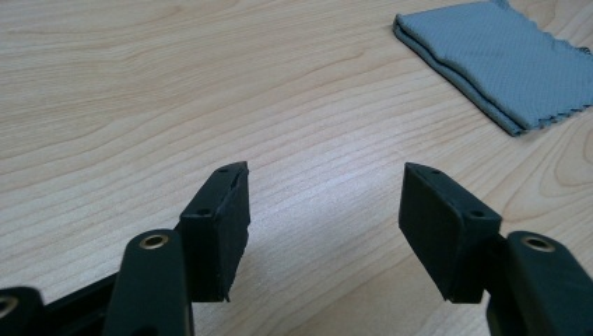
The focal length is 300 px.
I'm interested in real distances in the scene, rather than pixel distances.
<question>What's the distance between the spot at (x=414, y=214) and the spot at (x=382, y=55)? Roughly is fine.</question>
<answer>~15 cm</answer>
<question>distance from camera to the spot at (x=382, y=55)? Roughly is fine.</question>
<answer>~20 cm</answer>
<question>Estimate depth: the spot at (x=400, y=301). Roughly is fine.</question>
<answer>~11 cm</answer>
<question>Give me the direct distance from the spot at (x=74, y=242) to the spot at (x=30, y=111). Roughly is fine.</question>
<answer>~8 cm</answer>
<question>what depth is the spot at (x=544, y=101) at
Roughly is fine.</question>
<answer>~19 cm</answer>
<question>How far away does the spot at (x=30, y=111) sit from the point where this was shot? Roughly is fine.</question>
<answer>~15 cm</answer>
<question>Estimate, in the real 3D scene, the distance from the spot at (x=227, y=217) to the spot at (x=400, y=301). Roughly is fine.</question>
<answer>~8 cm</answer>
